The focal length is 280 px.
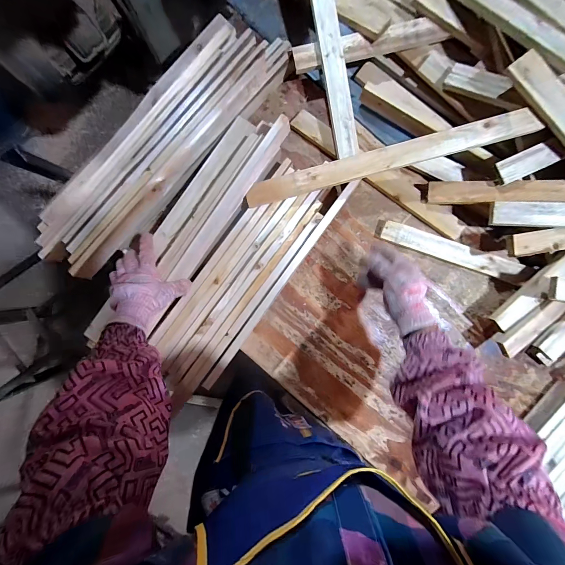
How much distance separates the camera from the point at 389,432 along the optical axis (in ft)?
1.851

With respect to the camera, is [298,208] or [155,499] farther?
[155,499]

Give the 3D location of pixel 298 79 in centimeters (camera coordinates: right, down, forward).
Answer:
(3.2, -41.0, 57.1)

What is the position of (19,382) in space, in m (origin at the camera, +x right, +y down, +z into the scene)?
(-0.778, 0.295, 0.836)

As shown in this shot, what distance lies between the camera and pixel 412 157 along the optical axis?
0.488 meters

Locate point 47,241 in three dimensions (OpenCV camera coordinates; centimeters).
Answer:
(-42.0, -7.3, 50.5)

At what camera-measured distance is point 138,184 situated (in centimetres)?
50.6

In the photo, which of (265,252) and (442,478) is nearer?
(442,478)

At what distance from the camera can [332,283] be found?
57.0 centimetres

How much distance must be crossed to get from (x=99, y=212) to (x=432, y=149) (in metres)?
0.592

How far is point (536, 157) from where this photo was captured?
0.476m

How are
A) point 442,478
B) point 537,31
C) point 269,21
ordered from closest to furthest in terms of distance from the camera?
point 442,478 → point 537,31 → point 269,21

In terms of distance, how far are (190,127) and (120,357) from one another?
1.327ft

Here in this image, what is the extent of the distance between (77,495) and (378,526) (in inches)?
9.50

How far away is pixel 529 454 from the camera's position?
27.8 cm

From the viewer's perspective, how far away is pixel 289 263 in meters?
0.544

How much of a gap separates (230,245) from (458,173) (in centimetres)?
46.5

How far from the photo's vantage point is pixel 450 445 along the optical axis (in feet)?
1.015

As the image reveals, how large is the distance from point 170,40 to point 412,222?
34.74 inches

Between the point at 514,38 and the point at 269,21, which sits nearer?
the point at 514,38

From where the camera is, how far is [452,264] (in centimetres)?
56.7

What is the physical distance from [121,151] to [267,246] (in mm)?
312

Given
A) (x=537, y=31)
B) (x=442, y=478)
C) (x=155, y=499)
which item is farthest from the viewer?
(x=155, y=499)
